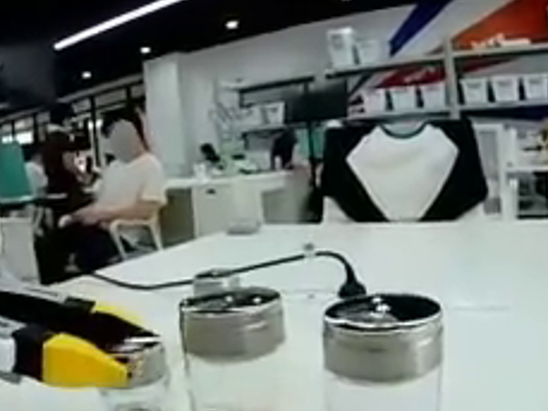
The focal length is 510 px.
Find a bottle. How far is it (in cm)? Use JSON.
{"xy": [230, 328], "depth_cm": 23.7}
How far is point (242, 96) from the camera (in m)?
5.648
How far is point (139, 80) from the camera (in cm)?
578.9
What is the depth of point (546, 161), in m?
2.605
